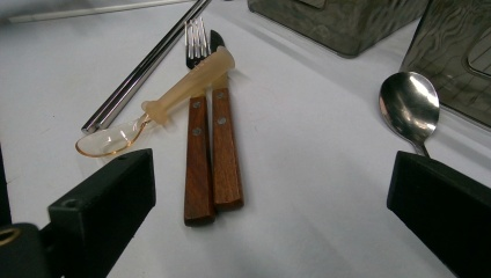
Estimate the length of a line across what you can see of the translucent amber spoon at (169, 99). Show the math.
Actual span ~ 12.5 cm
Edge pixels: (86, 155), (233, 58)
Span in pixels = sqrt((233 - 86)**2 + (155 - 58)**2) = 176 px
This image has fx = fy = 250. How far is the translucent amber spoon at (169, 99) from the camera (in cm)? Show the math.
Depth = focal length * actual span / span in pixels = 250 * 12.5 / 176 = 17.8 cm
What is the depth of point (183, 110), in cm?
19.5
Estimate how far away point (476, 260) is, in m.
0.063
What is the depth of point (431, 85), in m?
0.163
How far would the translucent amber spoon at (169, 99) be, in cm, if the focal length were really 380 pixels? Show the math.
Depth = focal length * actual span / span in pixels = 380 * 12.5 / 176 = 27.0 cm
